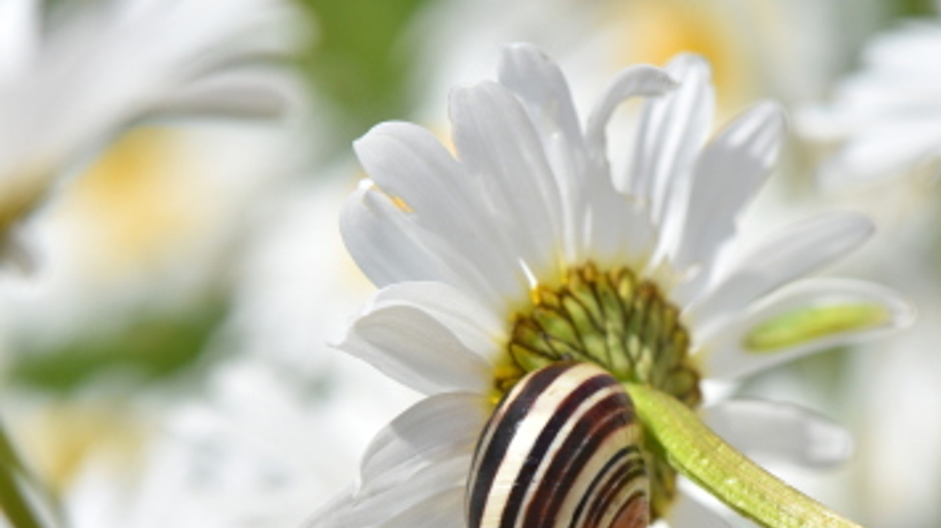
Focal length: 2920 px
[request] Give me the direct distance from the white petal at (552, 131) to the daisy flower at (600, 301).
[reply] Approx. 16 mm.
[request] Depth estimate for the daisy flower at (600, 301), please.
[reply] Approx. 231 mm.
